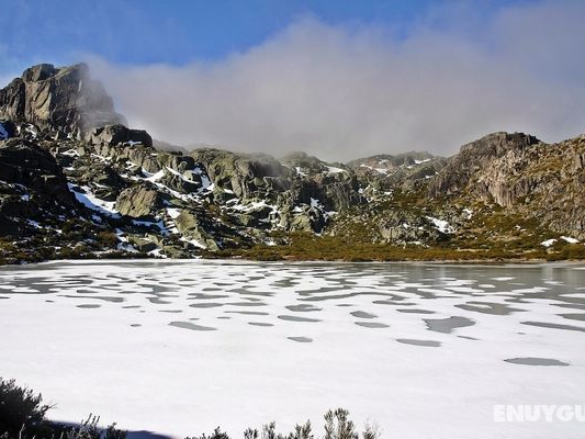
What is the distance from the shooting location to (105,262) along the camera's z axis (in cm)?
6598

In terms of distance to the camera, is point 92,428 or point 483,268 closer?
point 92,428

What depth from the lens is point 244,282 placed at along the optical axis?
31.8 metres

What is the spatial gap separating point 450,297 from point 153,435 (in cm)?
1885

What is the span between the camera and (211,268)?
176 feet

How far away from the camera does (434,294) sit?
2346cm

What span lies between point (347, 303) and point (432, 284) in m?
11.8

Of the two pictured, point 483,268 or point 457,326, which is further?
point 483,268

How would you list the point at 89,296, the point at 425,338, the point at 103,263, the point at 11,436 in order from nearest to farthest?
1. the point at 11,436
2. the point at 425,338
3. the point at 89,296
4. the point at 103,263

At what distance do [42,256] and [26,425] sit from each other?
73955 millimetres

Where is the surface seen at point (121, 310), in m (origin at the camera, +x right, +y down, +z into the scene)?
(-7.43, 3.94, 18.12)

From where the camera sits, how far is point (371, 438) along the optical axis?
540 centimetres

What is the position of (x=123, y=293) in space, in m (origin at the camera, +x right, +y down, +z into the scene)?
(-9.88, 4.35, 24.40)

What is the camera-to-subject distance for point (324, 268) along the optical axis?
54169mm

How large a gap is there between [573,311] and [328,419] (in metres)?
15.7

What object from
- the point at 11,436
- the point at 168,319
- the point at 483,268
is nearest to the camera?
the point at 11,436

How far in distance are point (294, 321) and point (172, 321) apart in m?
4.53

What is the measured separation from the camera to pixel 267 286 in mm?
28192

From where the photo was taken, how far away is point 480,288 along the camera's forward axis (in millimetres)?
26852

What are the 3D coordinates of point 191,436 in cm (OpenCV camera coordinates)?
(-150, 323, 619)

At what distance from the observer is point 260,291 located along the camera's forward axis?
83.6ft

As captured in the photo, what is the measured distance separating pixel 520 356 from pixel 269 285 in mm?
19845

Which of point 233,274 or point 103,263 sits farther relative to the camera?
point 103,263
